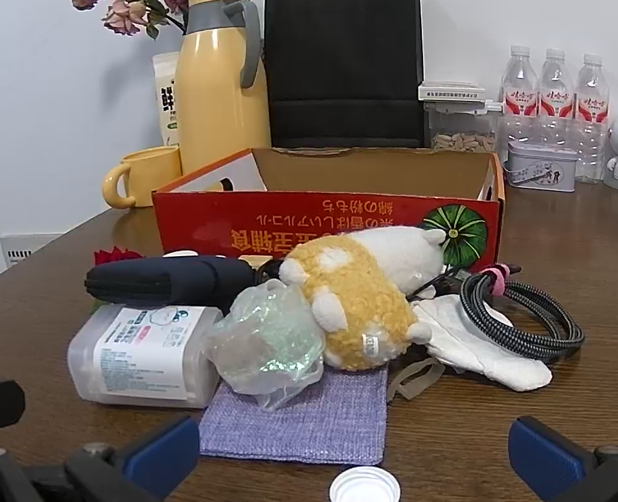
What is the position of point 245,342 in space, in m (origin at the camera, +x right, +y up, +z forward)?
(-0.033, -0.046, 0.239)

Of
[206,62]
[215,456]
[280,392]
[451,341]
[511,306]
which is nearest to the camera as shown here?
[215,456]

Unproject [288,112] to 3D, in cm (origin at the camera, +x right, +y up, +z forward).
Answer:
(-3.6, 23.0, 76.5)

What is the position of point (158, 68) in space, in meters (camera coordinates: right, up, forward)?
(-0.255, 0.311, 0.733)

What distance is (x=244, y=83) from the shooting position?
62.6 centimetres

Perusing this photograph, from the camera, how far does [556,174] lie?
2.103 ft

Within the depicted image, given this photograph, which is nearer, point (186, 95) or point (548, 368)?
point (548, 368)

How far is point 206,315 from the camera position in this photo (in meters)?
0.277

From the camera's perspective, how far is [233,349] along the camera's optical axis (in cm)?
23.9

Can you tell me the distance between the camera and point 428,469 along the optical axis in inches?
7.89

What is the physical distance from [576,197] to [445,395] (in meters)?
0.512

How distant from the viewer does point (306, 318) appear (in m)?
0.247

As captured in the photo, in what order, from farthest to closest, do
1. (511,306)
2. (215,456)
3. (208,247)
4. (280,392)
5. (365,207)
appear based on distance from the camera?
(208,247) > (365,207) > (511,306) > (280,392) > (215,456)

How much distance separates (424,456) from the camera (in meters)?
0.209

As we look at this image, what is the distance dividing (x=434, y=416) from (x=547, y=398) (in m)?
0.069

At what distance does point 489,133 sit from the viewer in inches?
26.15

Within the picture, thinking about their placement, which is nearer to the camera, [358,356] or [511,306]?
[358,356]

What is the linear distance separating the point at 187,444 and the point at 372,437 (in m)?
0.124

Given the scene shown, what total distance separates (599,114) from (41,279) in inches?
32.58

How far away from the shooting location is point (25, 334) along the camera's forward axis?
359mm

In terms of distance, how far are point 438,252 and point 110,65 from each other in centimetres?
93.0

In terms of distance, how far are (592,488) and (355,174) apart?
568 mm

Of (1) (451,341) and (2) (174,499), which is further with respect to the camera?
(1) (451,341)
